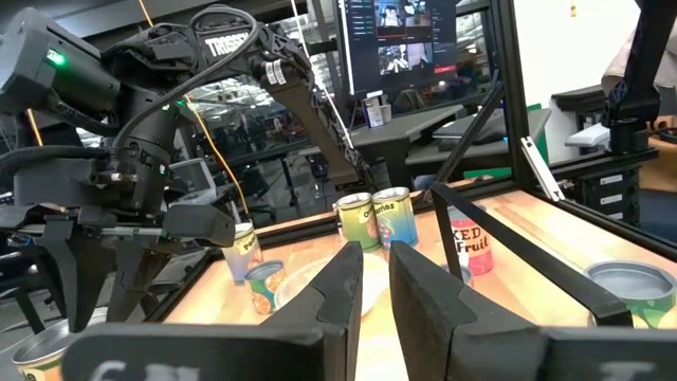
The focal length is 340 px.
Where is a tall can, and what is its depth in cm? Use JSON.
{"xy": [394, 210], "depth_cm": 59.0}
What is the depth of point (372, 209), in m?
0.617
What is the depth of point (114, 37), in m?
3.130
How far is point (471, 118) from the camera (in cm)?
113.6
